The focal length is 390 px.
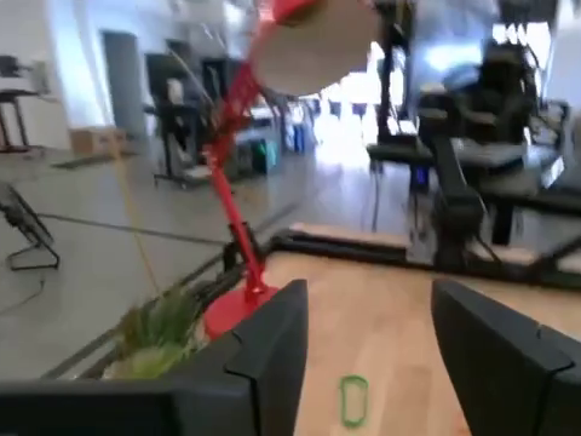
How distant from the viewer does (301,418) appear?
0.422 m

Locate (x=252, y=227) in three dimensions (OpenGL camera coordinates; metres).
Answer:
(-0.279, -0.068, -3.015)

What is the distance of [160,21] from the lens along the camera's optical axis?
4721mm

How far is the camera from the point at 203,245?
9.062ft

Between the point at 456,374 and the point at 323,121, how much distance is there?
4841 millimetres

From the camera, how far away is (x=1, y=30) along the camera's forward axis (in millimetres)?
4494

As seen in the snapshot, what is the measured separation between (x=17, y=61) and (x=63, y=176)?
4.816ft

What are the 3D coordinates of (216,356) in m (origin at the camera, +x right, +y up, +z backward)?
(-0.012, -0.023, -0.066)

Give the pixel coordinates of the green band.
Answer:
(354, 397)

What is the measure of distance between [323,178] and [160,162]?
1.772 meters

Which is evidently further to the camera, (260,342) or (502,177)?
(502,177)

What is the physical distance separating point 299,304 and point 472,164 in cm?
116.5

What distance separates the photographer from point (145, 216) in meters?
3.217

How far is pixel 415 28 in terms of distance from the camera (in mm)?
1068

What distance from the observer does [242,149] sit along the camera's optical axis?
4.562m

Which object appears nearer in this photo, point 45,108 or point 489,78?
point 489,78

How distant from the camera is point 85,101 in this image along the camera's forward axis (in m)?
4.738

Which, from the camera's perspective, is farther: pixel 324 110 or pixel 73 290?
pixel 324 110
